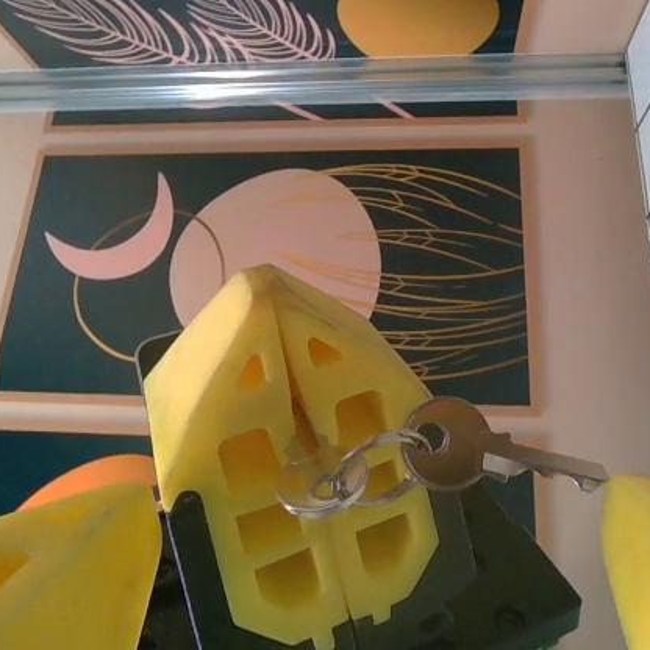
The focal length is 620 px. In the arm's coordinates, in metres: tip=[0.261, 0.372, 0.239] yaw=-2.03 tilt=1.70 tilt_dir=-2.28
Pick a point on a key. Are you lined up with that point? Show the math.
Key: at (467, 453)
Where the gripper would land, going straight down: (378, 509)
Gap right in the image ≈ 0.018 m
Gap up in the image ≈ 0.000 m
Image right, in the arm's axes = (cos(yaw), sin(yaw)) = (cos(-2.03), sin(-2.03)) = (-0.443, -0.896)
Image up, in the arm's axes = (-sin(yaw), cos(yaw)) = (0.896, -0.443)
Move = gap right · image right + gap up · image up = 0.018 · (-0.443, -0.896) + 0.000 · (0.896, -0.443) = (-0.008, -0.016) m
Goal = tip + move = (0.261, 0.372) + (-0.008, -0.016) = (0.253, 0.356) m
Length of the move = √((-0.008)² + (-0.016)²) = 0.018 m
Lined up (within 0.02 m)? 0.018 < 0.02, so yes
